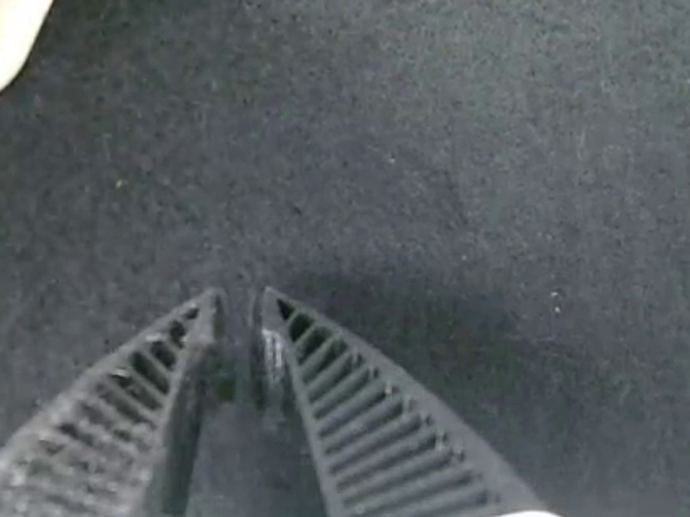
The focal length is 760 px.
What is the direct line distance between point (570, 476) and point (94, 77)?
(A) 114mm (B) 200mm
(A) 114mm
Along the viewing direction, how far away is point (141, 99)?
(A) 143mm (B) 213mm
(A) 143mm
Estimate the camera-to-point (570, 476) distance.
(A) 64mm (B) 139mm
(B) 139mm
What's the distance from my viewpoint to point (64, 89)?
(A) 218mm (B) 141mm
(B) 141mm
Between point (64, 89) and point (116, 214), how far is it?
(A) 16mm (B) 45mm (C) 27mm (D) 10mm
(C) 27mm
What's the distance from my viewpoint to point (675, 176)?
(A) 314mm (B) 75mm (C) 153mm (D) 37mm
(C) 153mm
